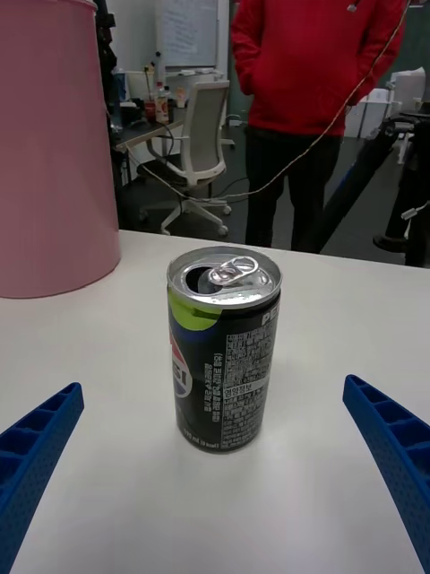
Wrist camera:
From the camera, how far is the surface at (248, 423)?
A) 7.4 inches
B) 13.0 inches
C) 22.6 inches
D) 39.5 inches
Answer: A) 7.4 inches
Quick check: how far is the surface at (248, 423) from the can seen at (224, 347)?
A) 4.8 inches
B) 9.5 inches
C) 2.4 inches
D) 18.9 inches
Answer: C) 2.4 inches
Which is at a greater distance from the camera, the surface at (279, 236) or the can seen at (224, 347)?
A) the surface at (279, 236)
B) the can seen at (224, 347)
Answer: A) the surface at (279, 236)
Find the depth of the surface at (22, 273).
A) 12.1 inches
B) 45.7 inches
C) 23.5 inches
Answer: A) 12.1 inches
How far away does the surface at (73, 134) sit from the point where this was shot?
A) 10.7 inches
B) 5.2 inches
C) 21.9 inches
D) 2.6 inches
Answer: A) 10.7 inches
The surface at (73, 134) from the surface at (317, 37), distance?
A) 75.2 inches
B) 48.0 inches
Answer: B) 48.0 inches
